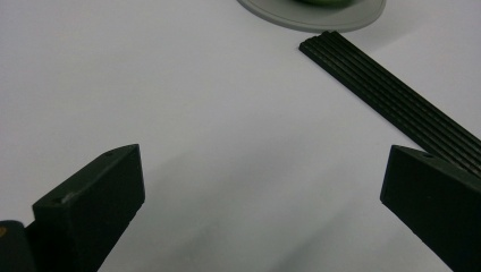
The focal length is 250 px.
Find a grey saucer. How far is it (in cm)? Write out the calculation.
Position in the image: (309, 14)
Edge pixels: (259, 17), (379, 17)
Size in the image = 379 − 259 = 120 px
True size ≈ 11.1 cm
Depth = focal length × true size ÷ size in the image = 250 × 11.1 ÷ 120 = 23.1 cm
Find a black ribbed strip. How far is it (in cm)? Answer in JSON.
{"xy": [391, 104], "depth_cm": 17.0}
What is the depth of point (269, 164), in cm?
14.4
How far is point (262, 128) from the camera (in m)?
0.157
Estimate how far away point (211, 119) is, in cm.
15.9
